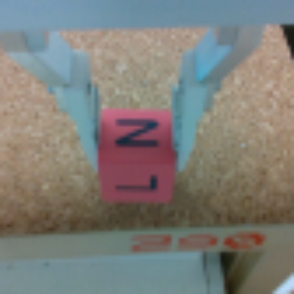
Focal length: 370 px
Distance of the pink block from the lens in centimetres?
18.1
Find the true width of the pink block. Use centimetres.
3.6
